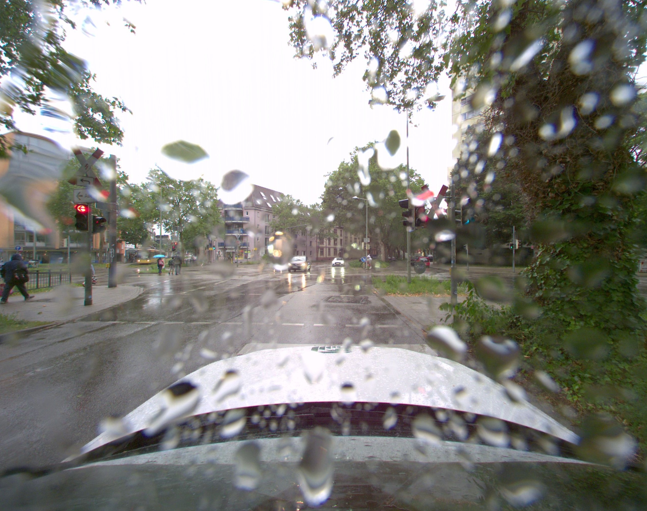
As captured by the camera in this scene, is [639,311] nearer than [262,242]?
Yes

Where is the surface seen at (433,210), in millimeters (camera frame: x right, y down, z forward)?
(3173, -1286, 6968)

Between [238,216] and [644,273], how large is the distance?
194 feet

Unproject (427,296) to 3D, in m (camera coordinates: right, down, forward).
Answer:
(3.70, 1.46, 8.65)

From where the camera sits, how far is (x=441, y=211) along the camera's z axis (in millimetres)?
6959

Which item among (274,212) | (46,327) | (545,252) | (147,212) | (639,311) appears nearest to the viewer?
(46,327)

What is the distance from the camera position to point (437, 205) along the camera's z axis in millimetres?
6966

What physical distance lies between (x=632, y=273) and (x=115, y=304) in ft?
115

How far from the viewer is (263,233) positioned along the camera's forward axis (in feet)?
184

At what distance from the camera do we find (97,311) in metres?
6.97

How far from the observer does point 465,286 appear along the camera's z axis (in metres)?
9.51

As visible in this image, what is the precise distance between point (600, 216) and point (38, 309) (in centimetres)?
3840

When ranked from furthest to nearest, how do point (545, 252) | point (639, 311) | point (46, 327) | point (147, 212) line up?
point (545, 252) → point (147, 212) → point (639, 311) → point (46, 327)

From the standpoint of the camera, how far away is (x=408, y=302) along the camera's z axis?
7416 mm

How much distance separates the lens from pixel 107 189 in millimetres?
8028

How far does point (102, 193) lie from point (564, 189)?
118ft

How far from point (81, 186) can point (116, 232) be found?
164 centimetres

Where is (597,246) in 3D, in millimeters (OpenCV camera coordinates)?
(36761, -1163, 32033)

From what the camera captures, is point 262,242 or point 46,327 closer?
point 46,327

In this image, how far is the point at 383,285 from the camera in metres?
10.8

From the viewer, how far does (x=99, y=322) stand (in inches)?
227

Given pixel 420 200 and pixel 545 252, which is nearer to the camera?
pixel 420 200

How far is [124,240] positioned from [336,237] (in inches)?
2413
